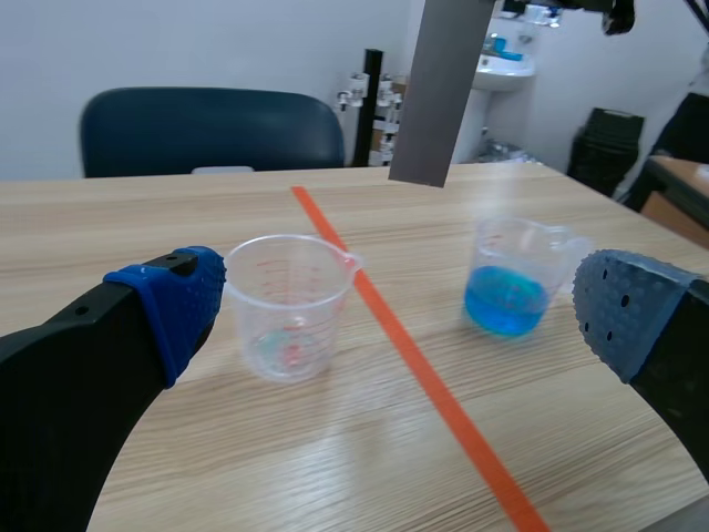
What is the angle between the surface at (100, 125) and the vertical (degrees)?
26 deg
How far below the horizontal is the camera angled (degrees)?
32 deg
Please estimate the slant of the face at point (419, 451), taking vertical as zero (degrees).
90 deg
